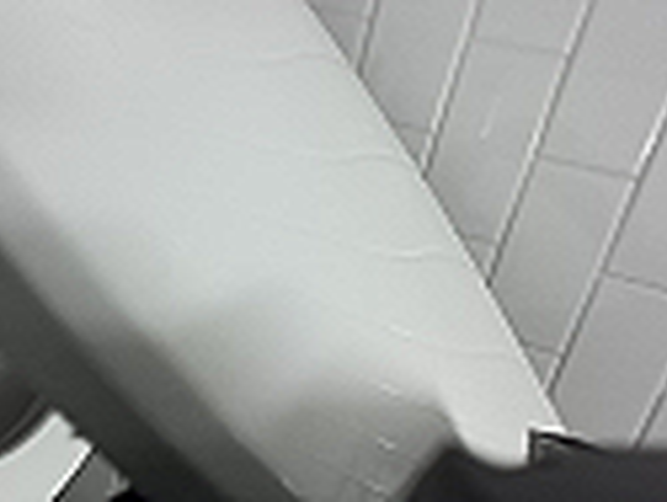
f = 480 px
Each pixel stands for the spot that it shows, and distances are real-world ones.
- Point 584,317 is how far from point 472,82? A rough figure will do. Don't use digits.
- eight inches
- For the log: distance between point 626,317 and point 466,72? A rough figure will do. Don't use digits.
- nine inches
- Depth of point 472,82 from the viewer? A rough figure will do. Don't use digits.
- fifteen inches
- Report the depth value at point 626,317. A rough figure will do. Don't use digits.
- fifteen inches
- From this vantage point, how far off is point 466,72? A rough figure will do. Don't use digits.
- fifteen inches
